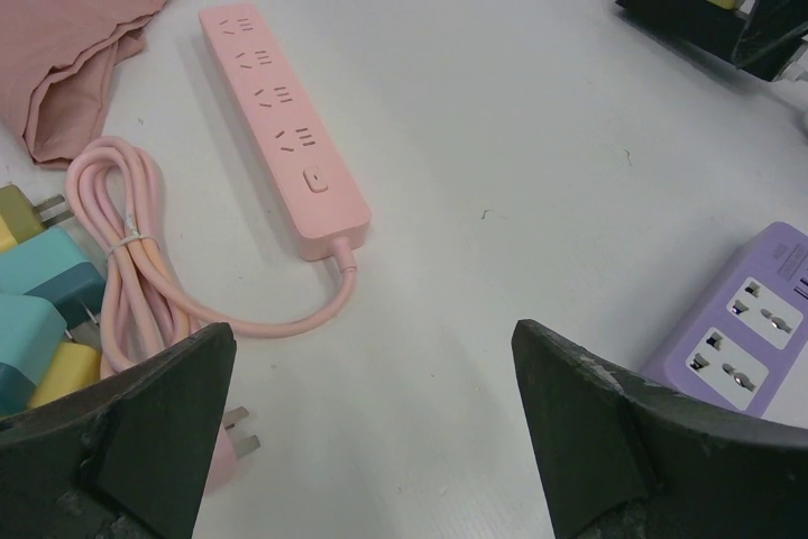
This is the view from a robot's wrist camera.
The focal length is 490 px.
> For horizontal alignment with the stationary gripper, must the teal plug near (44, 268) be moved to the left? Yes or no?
No
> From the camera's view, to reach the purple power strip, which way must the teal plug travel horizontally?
Right
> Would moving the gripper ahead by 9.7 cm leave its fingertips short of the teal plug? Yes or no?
No
